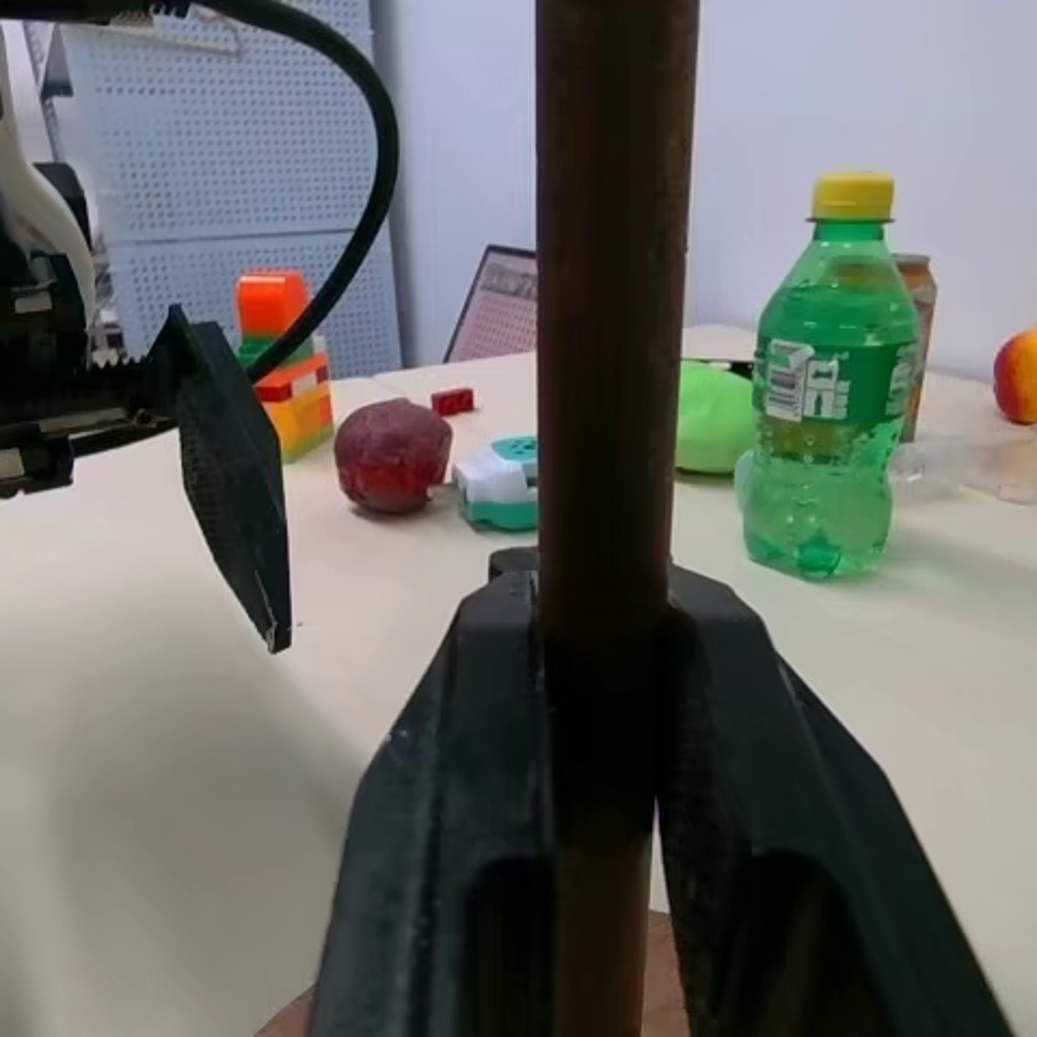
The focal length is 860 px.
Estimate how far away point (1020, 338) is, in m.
0.56
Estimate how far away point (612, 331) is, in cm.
7.1
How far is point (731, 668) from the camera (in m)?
0.07
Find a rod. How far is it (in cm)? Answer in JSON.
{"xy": [618, 59], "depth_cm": 6.5}
